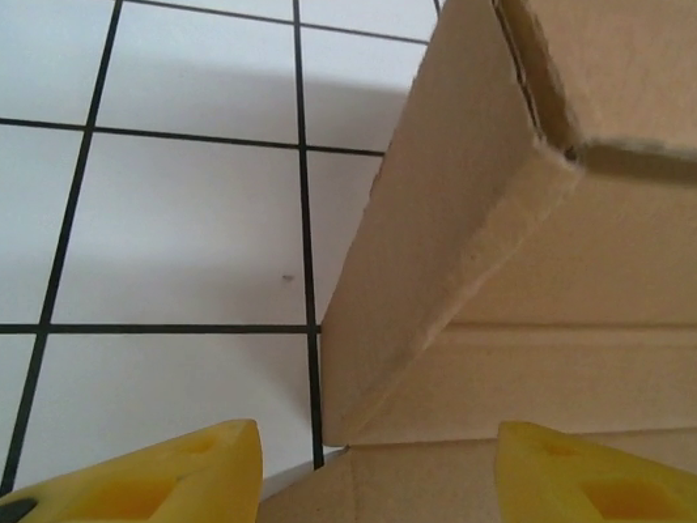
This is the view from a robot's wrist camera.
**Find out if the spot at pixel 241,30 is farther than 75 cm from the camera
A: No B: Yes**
A

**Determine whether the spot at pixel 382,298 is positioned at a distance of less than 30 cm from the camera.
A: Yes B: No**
A

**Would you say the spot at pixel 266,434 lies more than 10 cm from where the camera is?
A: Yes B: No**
A

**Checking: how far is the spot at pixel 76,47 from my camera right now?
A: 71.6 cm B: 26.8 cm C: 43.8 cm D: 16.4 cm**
B

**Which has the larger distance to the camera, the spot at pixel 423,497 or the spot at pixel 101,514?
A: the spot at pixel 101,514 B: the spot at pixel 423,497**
B

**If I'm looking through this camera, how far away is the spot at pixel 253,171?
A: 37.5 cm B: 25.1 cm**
B

